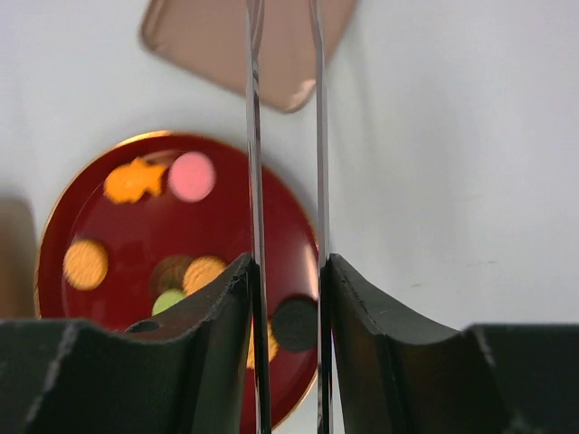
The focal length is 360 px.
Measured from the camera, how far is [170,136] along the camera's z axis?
323 mm

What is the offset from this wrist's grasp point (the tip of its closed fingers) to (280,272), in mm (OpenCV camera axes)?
(-10, 32, 174)

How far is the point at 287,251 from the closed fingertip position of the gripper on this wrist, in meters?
0.173

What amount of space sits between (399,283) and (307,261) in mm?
82

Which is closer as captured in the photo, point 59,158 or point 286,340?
point 286,340

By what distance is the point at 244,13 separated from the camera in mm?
326

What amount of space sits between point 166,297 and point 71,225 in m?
0.129

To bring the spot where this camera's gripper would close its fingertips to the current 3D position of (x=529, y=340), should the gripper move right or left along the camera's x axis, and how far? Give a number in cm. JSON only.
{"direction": "right", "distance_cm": 2.4}

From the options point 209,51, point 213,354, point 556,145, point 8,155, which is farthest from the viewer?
point 8,155

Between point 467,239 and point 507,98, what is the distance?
118 mm

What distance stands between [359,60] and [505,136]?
137mm

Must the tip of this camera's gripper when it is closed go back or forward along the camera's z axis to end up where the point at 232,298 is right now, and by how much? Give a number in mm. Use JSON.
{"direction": "back", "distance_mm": 53}

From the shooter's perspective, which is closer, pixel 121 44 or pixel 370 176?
pixel 370 176

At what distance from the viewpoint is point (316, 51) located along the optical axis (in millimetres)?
312

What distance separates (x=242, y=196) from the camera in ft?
1.081

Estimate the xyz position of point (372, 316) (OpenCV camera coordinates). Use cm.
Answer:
(1.8, 2.2, 8.1)

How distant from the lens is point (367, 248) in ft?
1.015

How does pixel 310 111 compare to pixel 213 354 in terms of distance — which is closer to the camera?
pixel 213 354

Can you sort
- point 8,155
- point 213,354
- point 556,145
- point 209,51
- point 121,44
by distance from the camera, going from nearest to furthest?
point 213,354, point 556,145, point 209,51, point 121,44, point 8,155

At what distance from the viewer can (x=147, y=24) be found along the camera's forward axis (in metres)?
0.347

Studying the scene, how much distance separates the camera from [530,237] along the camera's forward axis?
0.926ft

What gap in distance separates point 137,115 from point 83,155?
0.075 meters

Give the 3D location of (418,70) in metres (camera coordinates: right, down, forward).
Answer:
(0.105, -0.126, 0.297)

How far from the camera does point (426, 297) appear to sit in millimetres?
300

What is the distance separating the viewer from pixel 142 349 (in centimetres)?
4.4

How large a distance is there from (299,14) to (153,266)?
27.5 cm

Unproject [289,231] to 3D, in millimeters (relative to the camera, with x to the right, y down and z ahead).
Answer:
(-3, 11, 321)
